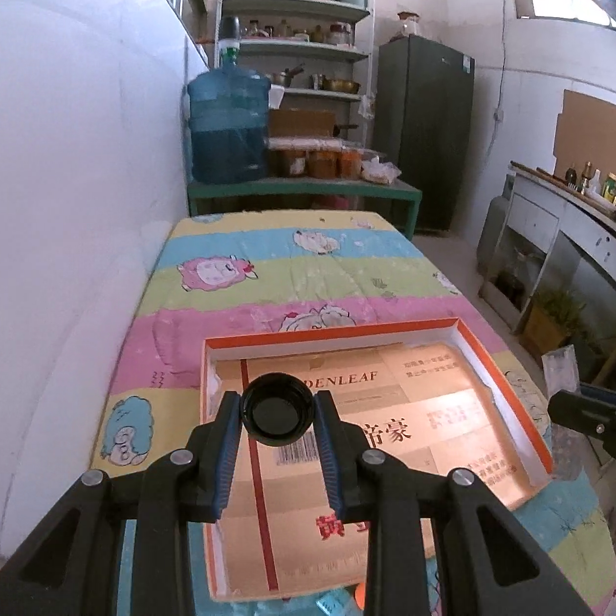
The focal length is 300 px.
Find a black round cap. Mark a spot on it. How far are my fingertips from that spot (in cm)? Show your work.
Where the fingertips would meet: pixel (277, 400), depth ≈ 13.1 cm
Black round cap: pixel (276, 410), depth ≈ 11.8 cm
Ahead = object depth − fingertip depth = 11.8 − 13.1 = -1.3 cm
Right of the fingertips ≈ 0.0 cm
Down from the fingertips ≈ 0.1 cm
Distance = √(ahead² + right² + down²) = √((-1.3)² + 0.0² + 0.1²) = 1.3 cm
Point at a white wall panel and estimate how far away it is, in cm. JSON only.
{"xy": [38, 225], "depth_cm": 16.9}
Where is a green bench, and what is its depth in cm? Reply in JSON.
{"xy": [307, 190], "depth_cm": 90.6}
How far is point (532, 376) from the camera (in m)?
0.932
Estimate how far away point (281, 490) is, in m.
0.200
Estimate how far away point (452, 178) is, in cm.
176.6
